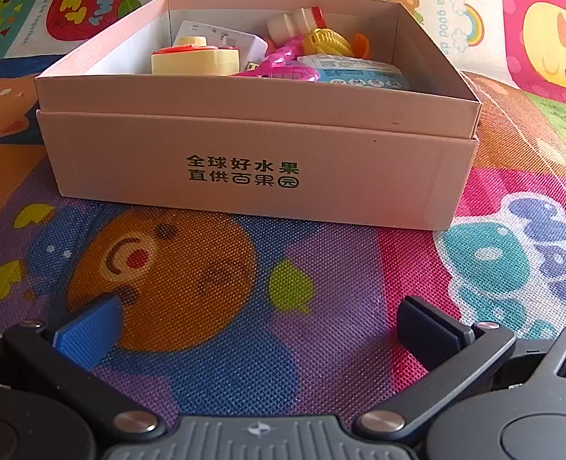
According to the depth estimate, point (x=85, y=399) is 0.060 m from the camera.
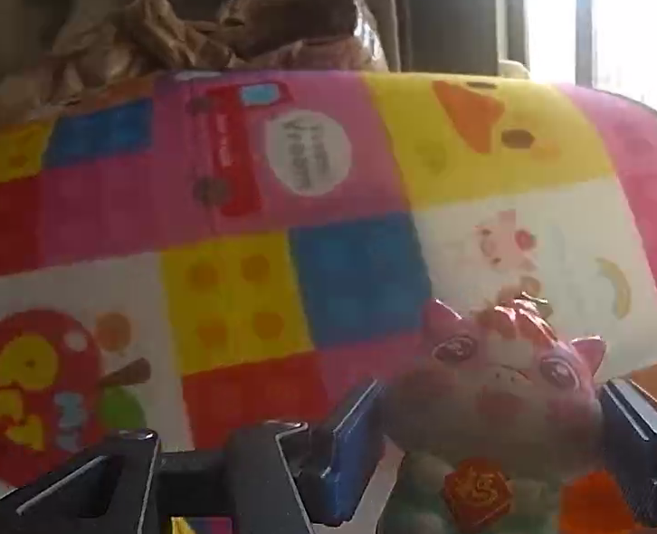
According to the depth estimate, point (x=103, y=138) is 0.572 m from the camera.
